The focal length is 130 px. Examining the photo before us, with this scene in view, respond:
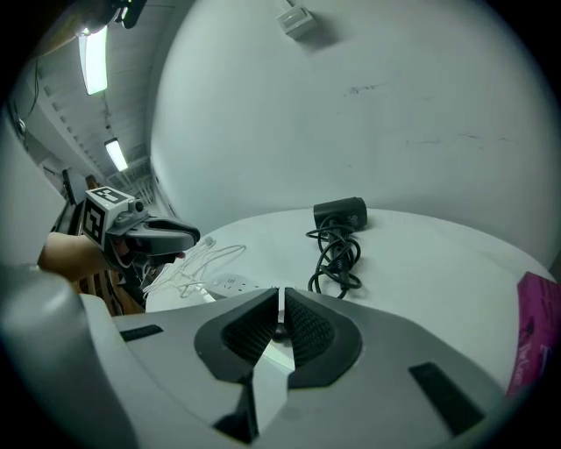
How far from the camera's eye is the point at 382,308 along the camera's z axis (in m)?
0.132

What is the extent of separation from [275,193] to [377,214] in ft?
1.262

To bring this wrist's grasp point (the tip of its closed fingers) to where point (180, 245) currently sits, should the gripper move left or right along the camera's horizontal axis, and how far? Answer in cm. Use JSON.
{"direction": "left", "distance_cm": 13.8}

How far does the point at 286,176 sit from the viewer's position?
1.553 ft

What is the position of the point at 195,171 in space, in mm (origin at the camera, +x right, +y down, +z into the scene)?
(-669, -410, 884)

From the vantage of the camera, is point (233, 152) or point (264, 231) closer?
point (264, 231)

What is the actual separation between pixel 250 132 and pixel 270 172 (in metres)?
0.176

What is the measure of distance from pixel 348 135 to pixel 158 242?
452mm

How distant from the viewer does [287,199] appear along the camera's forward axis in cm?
53.2

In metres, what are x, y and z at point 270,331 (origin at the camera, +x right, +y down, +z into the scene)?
(-0.008, 0.084, 0.087)

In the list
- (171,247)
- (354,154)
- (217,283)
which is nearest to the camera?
(171,247)

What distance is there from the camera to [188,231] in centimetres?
19.1

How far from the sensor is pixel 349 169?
0.337 meters

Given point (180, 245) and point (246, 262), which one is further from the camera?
point (246, 262)

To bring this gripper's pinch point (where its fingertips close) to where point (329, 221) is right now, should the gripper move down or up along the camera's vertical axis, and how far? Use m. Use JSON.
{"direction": "up", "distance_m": 0.059}

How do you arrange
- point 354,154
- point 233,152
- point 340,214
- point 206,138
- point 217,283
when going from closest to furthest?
point 217,283, point 340,214, point 354,154, point 233,152, point 206,138

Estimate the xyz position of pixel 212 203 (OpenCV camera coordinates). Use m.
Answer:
(-0.552, -0.164, 0.990)

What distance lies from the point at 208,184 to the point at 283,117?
0.742 m

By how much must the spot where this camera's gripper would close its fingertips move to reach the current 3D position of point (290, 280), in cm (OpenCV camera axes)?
(2.4, 5.2, 13.0)

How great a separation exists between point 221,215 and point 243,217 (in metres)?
0.302

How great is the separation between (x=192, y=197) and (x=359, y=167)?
1469 mm

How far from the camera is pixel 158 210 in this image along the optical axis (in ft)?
11.482

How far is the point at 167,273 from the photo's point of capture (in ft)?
1.503

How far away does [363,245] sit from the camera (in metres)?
0.242

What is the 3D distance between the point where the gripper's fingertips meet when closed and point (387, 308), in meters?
0.160

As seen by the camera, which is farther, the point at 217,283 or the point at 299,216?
the point at 299,216

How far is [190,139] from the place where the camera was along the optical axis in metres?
0.701
